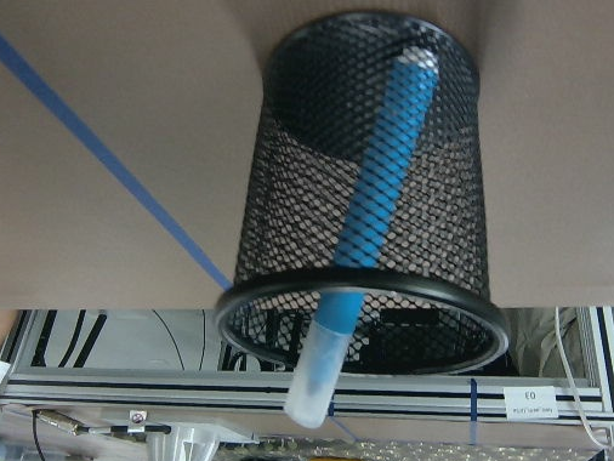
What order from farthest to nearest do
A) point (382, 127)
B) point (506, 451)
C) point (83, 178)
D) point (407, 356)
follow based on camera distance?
point (506, 451), point (83, 178), point (407, 356), point (382, 127)

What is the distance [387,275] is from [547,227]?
192 millimetres

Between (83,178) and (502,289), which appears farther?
(502,289)

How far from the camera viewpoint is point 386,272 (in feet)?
0.453

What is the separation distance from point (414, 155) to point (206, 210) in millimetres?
174

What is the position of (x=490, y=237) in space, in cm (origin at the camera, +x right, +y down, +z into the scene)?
(10.3, 0.4, 31.0)

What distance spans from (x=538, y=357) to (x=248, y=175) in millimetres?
1206

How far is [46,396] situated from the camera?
3.750 feet

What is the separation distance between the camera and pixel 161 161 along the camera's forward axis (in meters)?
0.274

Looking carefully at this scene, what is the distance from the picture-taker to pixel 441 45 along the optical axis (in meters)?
0.184

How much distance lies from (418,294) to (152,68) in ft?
0.462

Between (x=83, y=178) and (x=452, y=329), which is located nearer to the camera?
(x=452, y=329)

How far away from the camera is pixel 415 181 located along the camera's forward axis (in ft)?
0.525

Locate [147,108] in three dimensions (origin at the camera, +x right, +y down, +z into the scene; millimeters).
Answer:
(-67, -51, 238)

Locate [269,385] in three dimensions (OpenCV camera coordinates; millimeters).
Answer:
(-68, 285, 1040)

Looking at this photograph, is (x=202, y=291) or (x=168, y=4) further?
(x=202, y=291)

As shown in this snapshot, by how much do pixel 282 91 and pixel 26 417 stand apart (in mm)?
1369

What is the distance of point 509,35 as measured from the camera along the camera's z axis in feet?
0.606

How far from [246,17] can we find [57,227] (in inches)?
8.66

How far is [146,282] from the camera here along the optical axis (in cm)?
41.8

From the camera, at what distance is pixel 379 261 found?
0.145 m

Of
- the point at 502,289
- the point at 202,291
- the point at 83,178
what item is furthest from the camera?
the point at 202,291

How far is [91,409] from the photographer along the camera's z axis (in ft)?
3.706
